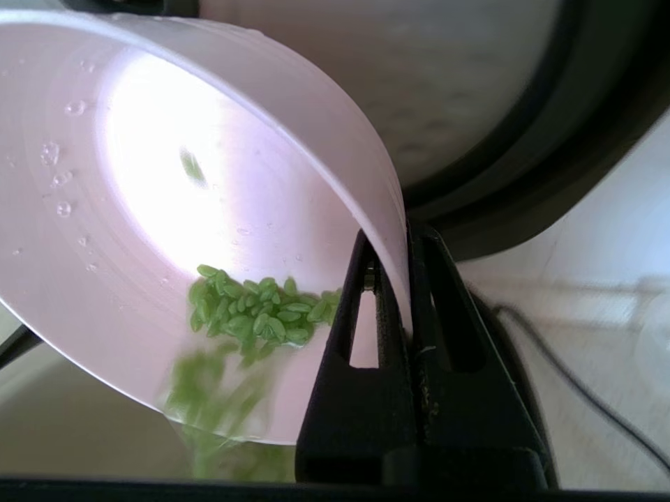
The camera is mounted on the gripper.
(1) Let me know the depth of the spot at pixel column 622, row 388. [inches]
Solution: 15.3 inches.
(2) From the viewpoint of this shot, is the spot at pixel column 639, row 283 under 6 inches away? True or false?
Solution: False.
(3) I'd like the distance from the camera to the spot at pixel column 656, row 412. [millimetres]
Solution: 372 millimetres.
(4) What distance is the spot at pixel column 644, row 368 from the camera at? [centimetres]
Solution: 40.4 centimetres.
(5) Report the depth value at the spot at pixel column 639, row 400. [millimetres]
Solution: 380 millimetres.
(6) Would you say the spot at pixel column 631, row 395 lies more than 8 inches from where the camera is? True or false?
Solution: True.
